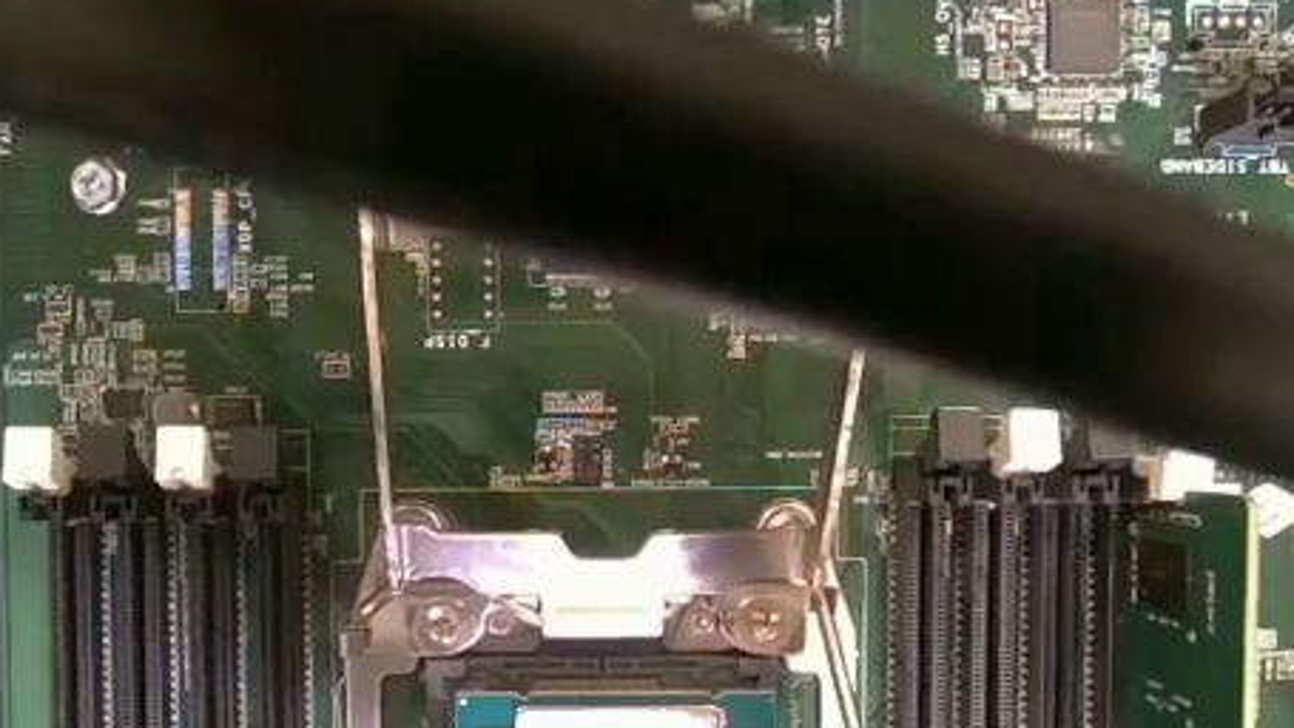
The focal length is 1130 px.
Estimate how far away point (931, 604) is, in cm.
16.5
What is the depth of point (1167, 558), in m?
0.15
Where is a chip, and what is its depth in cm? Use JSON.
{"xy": [1082, 21], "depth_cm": 16.4}
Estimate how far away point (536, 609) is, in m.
0.16
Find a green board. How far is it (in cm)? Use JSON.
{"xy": [519, 362], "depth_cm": 16.6}
